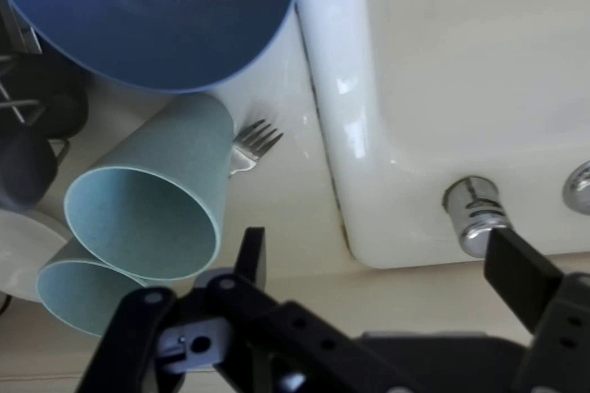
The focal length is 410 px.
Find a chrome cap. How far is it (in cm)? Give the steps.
Position in the image: (475, 213)
Endpoints: (453, 226), (501, 205)
Span in the image = sqrt((501 - 453)**2 + (226 - 205)**2) = 52 px
Physical span ~ 3.9 cm
Distance from the camera = focal length * physical span / span in the image = 410 * 3.9 / 52 = 30.8 cm
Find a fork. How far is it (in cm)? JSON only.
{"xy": [248, 149], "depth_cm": 34.6}
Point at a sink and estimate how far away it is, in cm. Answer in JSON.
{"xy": [347, 74], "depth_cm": 29.5}
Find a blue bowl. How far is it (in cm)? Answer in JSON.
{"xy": [162, 39], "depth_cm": 26.8}
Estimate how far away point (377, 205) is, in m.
0.367
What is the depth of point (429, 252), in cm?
39.8
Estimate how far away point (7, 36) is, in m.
0.284
